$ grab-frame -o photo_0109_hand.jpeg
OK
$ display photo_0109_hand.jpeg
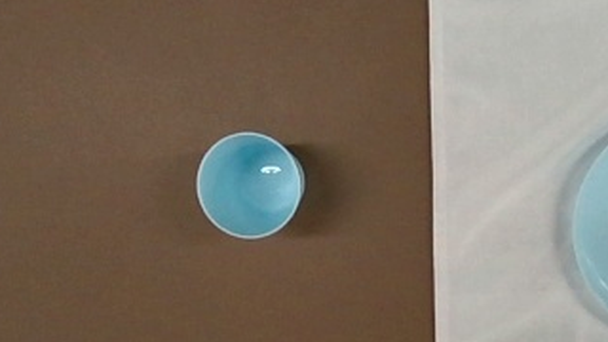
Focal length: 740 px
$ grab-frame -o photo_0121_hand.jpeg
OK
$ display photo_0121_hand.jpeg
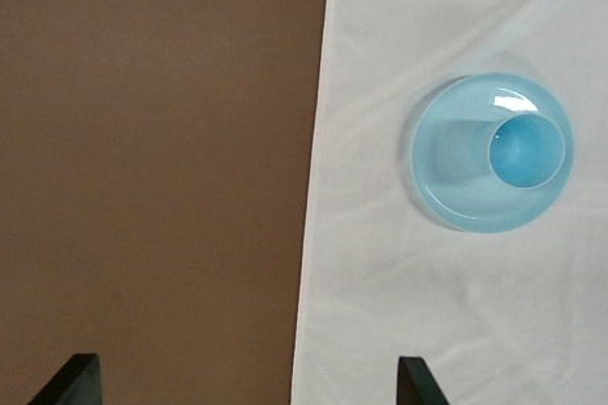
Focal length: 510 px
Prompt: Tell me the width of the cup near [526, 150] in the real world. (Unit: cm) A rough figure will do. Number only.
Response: 7

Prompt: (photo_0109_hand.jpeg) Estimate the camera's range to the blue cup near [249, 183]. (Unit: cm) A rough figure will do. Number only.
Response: 61

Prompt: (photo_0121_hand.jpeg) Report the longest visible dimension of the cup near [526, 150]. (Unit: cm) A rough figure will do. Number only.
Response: 14

